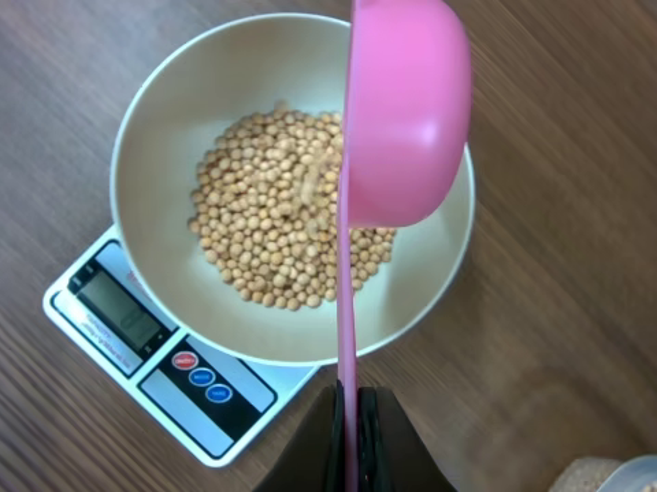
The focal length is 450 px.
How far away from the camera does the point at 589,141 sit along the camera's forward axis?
0.333 m

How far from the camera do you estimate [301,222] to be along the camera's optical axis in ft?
0.830

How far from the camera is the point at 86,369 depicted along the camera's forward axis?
0.938 ft

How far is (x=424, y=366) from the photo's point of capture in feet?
0.995

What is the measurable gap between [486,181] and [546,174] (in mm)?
50

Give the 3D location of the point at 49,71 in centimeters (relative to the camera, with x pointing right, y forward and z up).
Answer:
(-18.4, 30.4, 11.6)

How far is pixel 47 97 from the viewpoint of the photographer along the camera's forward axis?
30.2 cm

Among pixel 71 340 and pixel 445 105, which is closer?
pixel 445 105

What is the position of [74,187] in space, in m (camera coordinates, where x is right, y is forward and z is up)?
(-0.164, 0.297, 0.038)

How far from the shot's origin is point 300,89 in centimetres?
25.7

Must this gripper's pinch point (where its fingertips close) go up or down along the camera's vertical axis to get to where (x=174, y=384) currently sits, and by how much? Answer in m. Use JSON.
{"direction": "down", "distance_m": 0.049}

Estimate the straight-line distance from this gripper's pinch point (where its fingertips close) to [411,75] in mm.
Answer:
80

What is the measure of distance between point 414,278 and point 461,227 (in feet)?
0.126

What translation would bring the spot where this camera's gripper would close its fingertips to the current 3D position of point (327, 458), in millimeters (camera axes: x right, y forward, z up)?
(-6, -31, 4)

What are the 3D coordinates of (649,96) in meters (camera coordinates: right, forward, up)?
(0.262, 0.342, 0.122)

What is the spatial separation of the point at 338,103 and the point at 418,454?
226 mm

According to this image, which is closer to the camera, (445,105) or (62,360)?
(445,105)

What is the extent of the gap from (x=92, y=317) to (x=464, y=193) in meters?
0.227

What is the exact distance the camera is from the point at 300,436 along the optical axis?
0.070 m

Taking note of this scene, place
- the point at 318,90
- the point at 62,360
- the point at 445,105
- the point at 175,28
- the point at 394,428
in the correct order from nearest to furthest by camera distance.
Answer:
1. the point at 394,428
2. the point at 445,105
3. the point at 318,90
4. the point at 62,360
5. the point at 175,28

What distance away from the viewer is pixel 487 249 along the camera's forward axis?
12.45 inches

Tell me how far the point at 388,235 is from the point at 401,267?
0.024m

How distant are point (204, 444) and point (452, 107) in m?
0.248

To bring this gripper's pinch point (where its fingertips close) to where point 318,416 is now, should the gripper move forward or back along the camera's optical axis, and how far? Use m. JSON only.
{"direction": "back", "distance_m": 0.017}

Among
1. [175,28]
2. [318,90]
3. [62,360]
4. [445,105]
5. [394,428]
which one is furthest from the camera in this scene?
[175,28]

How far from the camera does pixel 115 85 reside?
0.307 metres

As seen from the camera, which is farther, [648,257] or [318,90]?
[648,257]
